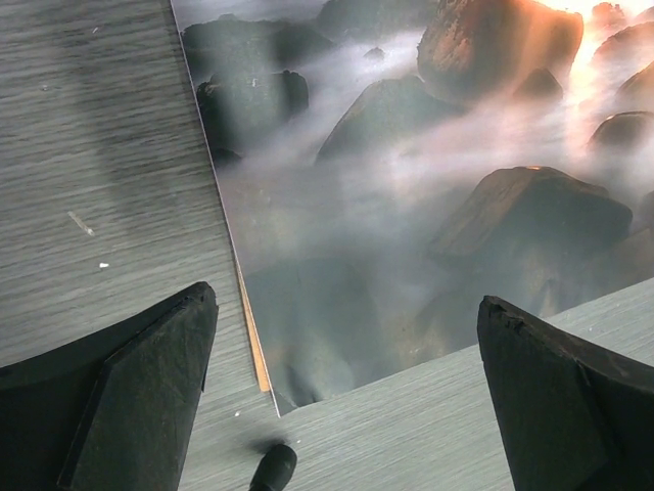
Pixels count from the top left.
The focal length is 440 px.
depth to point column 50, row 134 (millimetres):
143
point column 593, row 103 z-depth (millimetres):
198
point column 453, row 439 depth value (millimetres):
300
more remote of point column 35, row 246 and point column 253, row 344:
point column 253, row 344
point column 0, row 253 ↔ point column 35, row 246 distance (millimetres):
10
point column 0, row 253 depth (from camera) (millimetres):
155
